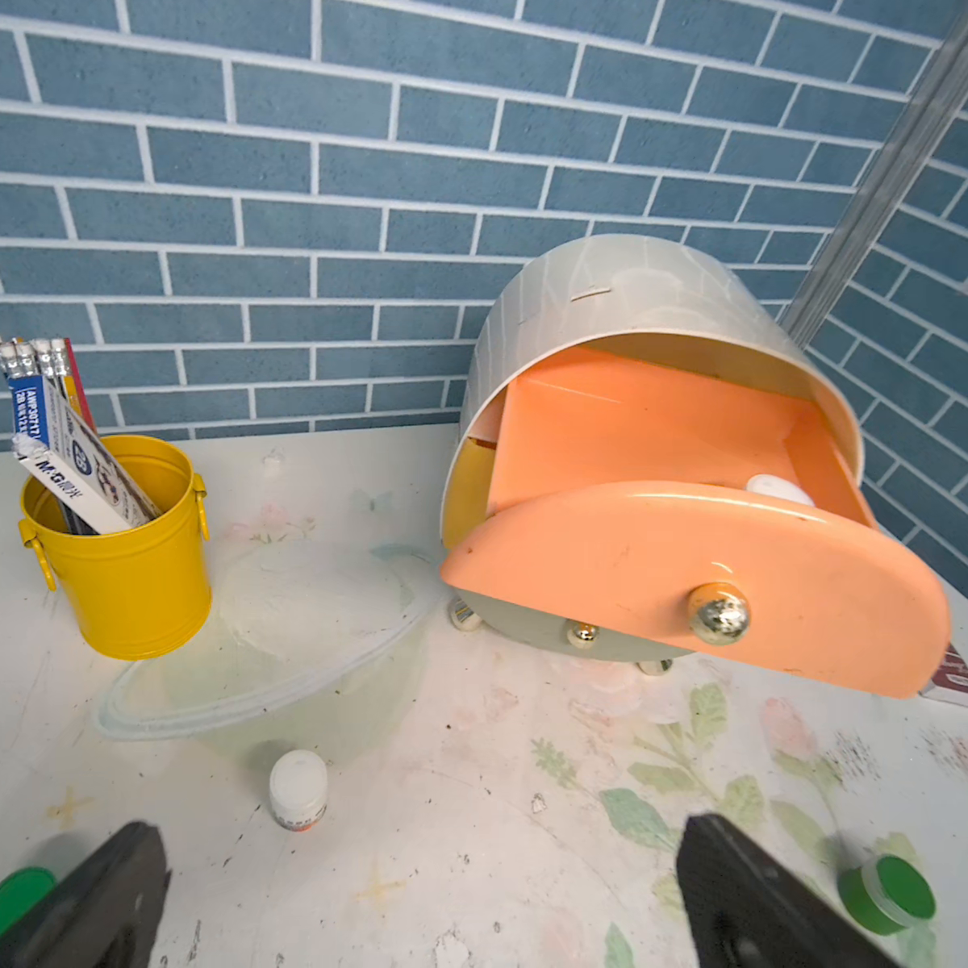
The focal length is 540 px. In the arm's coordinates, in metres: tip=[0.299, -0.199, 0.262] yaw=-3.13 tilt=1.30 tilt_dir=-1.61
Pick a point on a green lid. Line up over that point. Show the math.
Green lid: at (23, 889)
Where the gripper would land: below the picture
Error right in the picture ≈ -0.156 m
Error up in the picture ≈ 0.043 m
Picture right, in the arm's axes = (cos(yaw), sin(yaw)) = (cos(-3.13), sin(-3.13)) = (-1.000, -0.012)
Picture up, in the arm's axes = (-sin(yaw), cos(yaw)) = (0.012, -1.000)
Move = error right × picture right + error up × picture up = -0.156 × (-1.000, -0.012) + 0.043 × (0.012, -1.000) = (0.157, -0.041) m
Target = tip + move = (0.299, -0.199) + (0.157, -0.041) = (0.456, -0.240) m
Length of the move = √(0.157² + (-0.041)²) = 0.162 m
Lined up already (within 0.02 m)? 0.162 ≥ 0.02, so no
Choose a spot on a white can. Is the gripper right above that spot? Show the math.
White can: at (298, 778)
Where the gripper would land: below the picture
Error right in the picture ≈ -0.035 m
Error up in the picture ≈ 0.103 m
Picture right, in the arm's axes = (cos(yaw), sin(yaw)) = (cos(-3.13), sin(-3.13)) = (-1.000, -0.012)
Picture up, in the arm's axes = (-sin(yaw), cos(yaw)) = (0.012, -1.000)
Move = error right × picture right + error up × picture up = -0.035 × (-1.000, -0.012) + 0.103 × (0.012, -1.000) = (0.036, -0.103) m
Target = tip + move = (0.299, -0.199) + (0.036, -0.103) = (0.335, -0.302) m
Length of the move = √(0.036² + (-0.103)²) = 0.109 m
Lined up (within 0.02 m)? 0.109 ≥ 0.02, so no
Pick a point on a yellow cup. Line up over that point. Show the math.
Yellow cup: at (136, 579)
Where the gripper would land: below the picture
Error right in the picture ≈ -0.149 m
Error up in the picture ≈ 0.189 m
Picture right, in the arm's axes = (cos(yaw), sin(yaw)) = (cos(-3.13), sin(-3.13)) = (-1.000, -0.012)
Picture up, in the arm's axes = (-sin(yaw), cos(yaw)) = (0.012, -1.000)
Move = error right × picture right + error up × picture up = -0.149 × (-1.000, -0.012) + 0.189 × (0.012, -1.000) = (0.151, -0.187) m
Target = tip + move = (0.299, -0.199) + (0.151, -0.187) = (0.450, -0.386) m
Length of the move = √(0.151² + (-0.187)²) = 0.240 m
Lined up already (within 0.02 m)? 0.240 ≥ 0.02, so no
